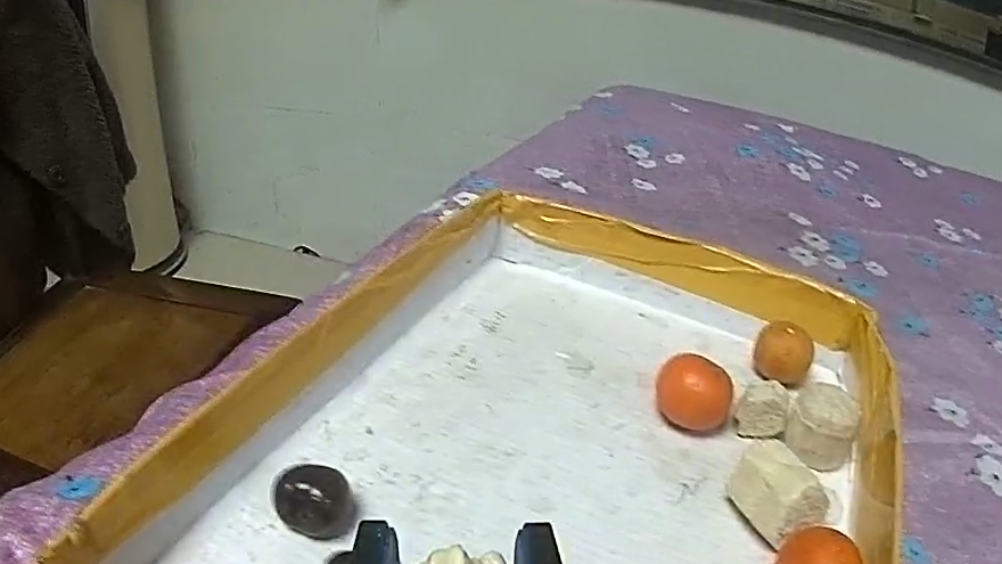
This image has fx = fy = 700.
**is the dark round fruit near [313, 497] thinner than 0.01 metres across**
nope

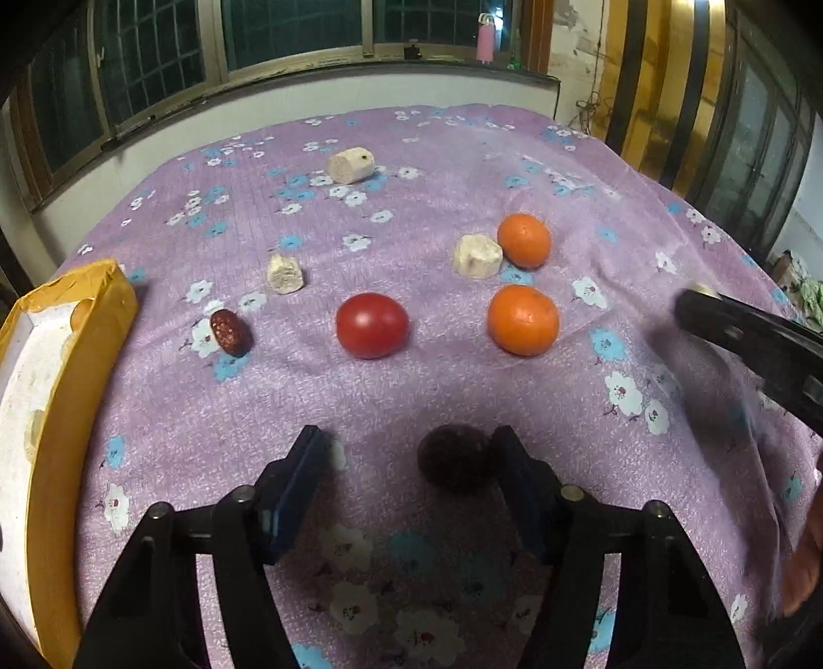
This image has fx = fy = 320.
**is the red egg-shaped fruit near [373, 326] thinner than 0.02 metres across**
nope

